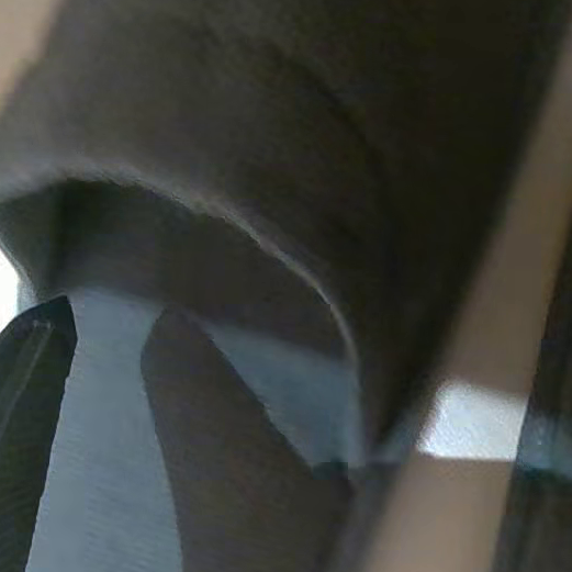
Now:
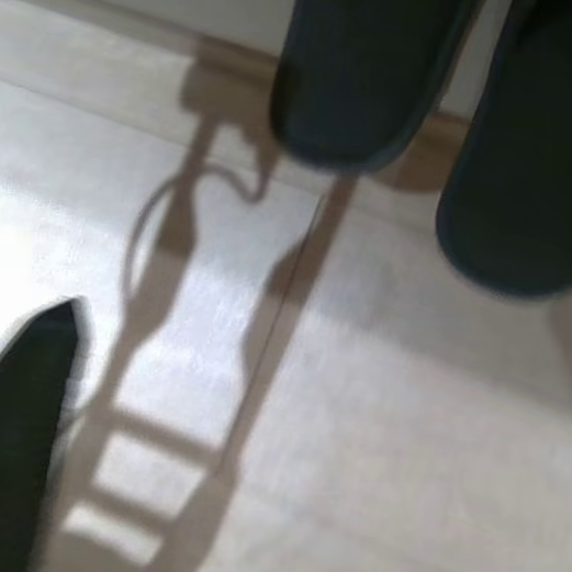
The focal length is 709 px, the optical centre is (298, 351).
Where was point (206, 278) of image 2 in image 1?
out of view
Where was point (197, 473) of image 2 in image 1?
out of view
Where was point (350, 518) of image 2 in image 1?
out of view
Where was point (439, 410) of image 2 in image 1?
out of view
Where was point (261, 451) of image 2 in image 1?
out of view
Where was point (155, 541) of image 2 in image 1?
out of view
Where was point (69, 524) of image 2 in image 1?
out of view
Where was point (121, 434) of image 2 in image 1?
out of view
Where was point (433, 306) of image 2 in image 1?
out of view
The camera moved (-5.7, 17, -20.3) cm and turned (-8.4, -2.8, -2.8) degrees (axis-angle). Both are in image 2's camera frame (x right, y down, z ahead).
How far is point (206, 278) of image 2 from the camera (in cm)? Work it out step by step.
In image 1: out of view, so can't triangulate
Estimated depth ≈ 47.1 cm
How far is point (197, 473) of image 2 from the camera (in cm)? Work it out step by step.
In image 1: out of view, so can't triangulate
Estimated depth ≈ 48.2 cm
